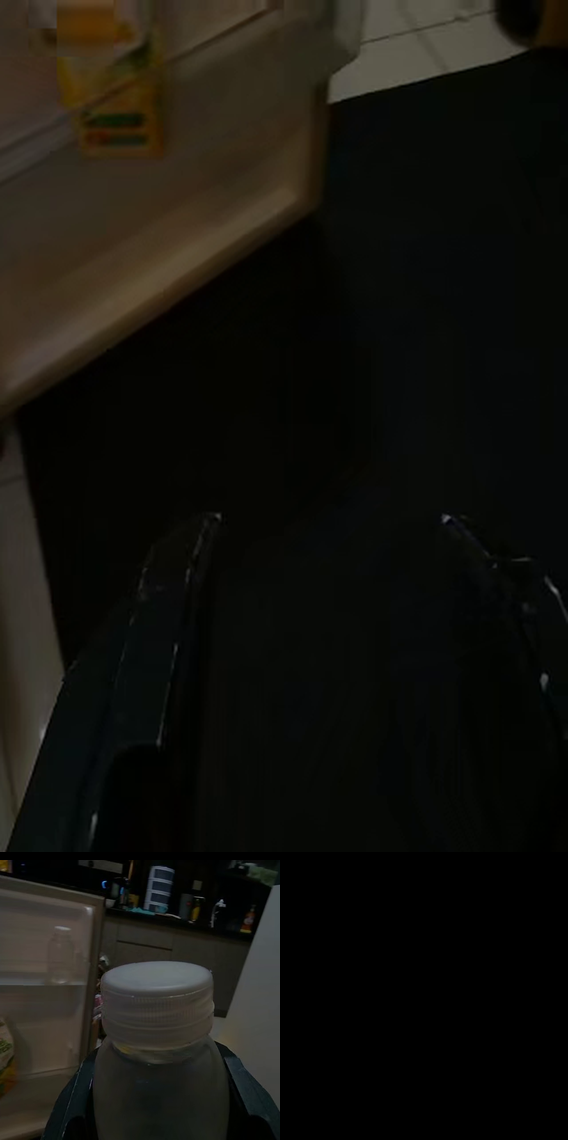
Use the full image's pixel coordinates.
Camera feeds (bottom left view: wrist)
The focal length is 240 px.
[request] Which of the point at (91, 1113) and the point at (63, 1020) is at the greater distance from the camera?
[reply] The point at (63, 1020)
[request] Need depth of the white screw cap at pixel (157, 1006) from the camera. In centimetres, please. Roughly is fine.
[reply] 6 cm
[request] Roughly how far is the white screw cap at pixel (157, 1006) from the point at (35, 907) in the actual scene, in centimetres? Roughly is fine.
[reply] 47 cm
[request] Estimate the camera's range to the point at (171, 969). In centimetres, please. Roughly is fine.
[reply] 7 cm
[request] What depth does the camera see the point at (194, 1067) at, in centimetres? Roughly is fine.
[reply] 7 cm
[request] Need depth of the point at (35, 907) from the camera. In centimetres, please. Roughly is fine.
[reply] 45 cm
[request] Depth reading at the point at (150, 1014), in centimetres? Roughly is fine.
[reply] 6 cm
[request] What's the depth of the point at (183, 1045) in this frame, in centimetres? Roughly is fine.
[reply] 6 cm
